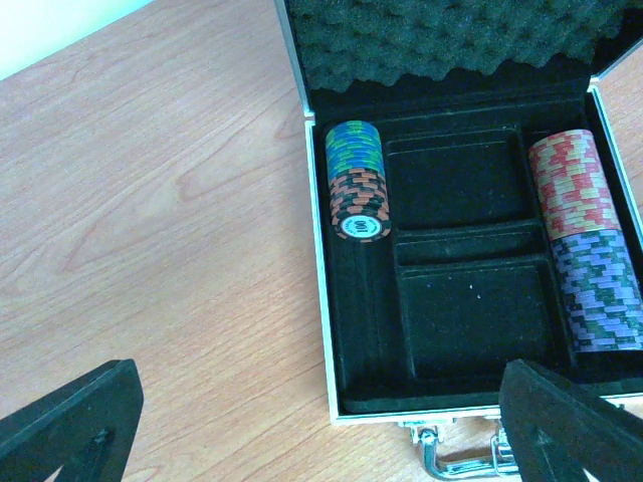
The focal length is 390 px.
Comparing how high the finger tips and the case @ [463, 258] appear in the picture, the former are lower.
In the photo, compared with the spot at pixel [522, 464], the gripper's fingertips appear higher.
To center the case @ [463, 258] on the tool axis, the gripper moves 4in right and 2in down.
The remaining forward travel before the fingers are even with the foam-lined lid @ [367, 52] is 8in.
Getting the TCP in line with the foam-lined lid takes 1in right and 3in up.
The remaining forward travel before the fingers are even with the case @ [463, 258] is 7in.
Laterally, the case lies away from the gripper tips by 4in right.
